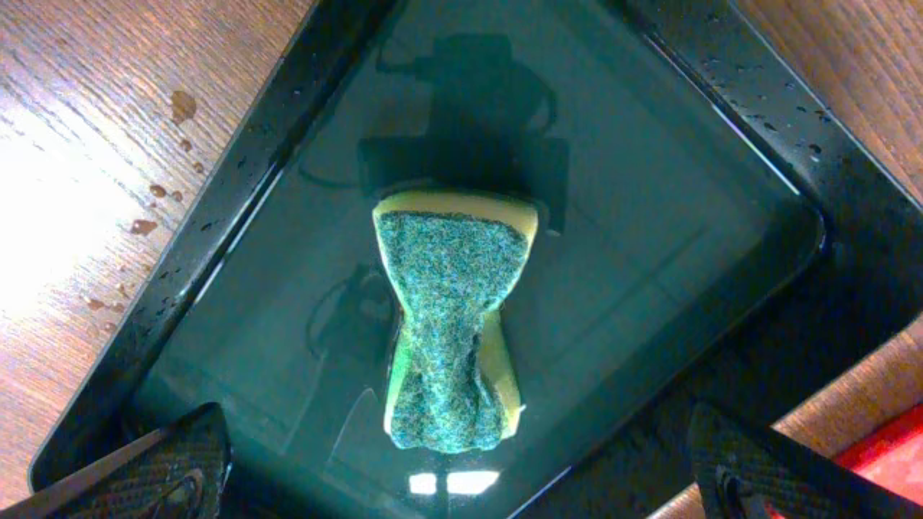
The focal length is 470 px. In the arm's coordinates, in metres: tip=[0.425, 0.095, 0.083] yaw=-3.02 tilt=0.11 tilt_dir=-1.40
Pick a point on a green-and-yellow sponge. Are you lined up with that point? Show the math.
Green-and-yellow sponge: pixel (455, 325)
Where the gripper would land: (462, 298)
Error right in the image ≈ -0.002 m
Error up in the image ≈ -0.011 m
Image right, in the arm's axes = (cos(yaw), sin(yaw)) = (cos(-3.02), sin(-3.02)) = (-0.993, -0.121)
Image up, in the arm's axes = (-sin(yaw), cos(yaw)) = (0.121, -0.993)
Move = error right × image right + error up × image up = -0.002 × (-0.993, -0.121) + (-0.011) × (0.121, -0.993) = (0.001, 0.011) m
New position = tip + move = (0.425, 0.095) + (0.001, 0.011) = (0.426, 0.106) m
Length of the move = √(0.001² + 0.011²) = 0.011 m
Lined up (within 0.02 m)? 0.011 < 0.02, so yes
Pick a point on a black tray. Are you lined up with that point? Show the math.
Black tray: pixel (694, 188)
Where the gripper would land: (462, 298)
Error right in the image ≈ 0.083 m
Error up in the image ≈ 0.031 m
Image right, in the arm's axes = (cos(yaw), sin(yaw)) = (cos(-3.02), sin(-3.02)) = (-0.993, -0.121)
Image up, in the arm's axes = (-sin(yaw), cos(yaw)) = (0.121, -0.993)
Move = error right × image right + error up × image up = 0.083 × (-0.993, -0.121) + 0.031 × (0.121, -0.993) = (-0.079, -0.041) m
New position = tip + move = (0.425, 0.095) + (-0.079, -0.041) = (0.346, 0.054) m
Length of the move = √((-0.079)² + (-0.041)²) = 0.089 m
Lined up (within 0.02 m)? 0.089 ≥ 0.02, so no
